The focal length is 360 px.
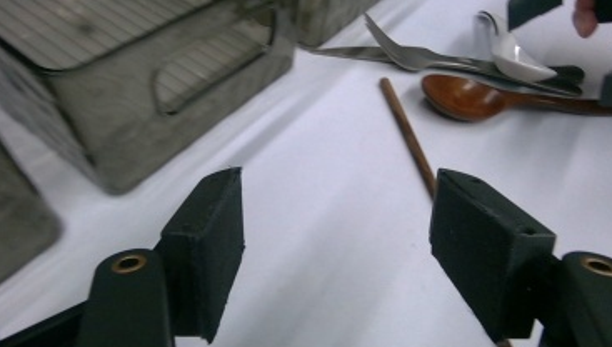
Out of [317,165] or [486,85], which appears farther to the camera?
[486,85]

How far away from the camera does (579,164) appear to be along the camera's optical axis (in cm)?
24.1

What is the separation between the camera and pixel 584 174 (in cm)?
23.6

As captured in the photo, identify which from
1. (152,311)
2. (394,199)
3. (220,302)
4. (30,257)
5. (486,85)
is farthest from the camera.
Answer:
(486,85)

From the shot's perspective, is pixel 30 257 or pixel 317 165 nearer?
pixel 30 257

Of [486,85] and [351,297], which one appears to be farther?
[486,85]

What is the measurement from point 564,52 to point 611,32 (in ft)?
0.282

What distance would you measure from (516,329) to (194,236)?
0.219 ft

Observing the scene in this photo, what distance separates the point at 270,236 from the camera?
0.178 meters

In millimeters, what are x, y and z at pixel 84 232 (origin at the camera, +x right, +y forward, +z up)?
(-102, 165, -27)

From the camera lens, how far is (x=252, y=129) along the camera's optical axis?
0.710 ft

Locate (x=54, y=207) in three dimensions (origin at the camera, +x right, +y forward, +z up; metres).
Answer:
(-0.119, 0.170, -0.016)

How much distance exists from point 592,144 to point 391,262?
19.0 cm

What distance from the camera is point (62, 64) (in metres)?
0.224

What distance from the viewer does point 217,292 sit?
7.7 centimetres

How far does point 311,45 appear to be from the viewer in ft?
0.876

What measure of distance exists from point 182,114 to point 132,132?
28mm

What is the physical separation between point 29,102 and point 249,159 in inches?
4.03

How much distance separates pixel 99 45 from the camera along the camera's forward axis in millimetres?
238

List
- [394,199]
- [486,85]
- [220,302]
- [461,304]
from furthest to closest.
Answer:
[486,85] → [394,199] → [461,304] → [220,302]

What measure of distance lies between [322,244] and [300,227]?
0.045ft

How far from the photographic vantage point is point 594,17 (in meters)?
0.239

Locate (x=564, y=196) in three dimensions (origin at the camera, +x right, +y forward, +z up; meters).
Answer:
(0.160, 0.222, -0.014)
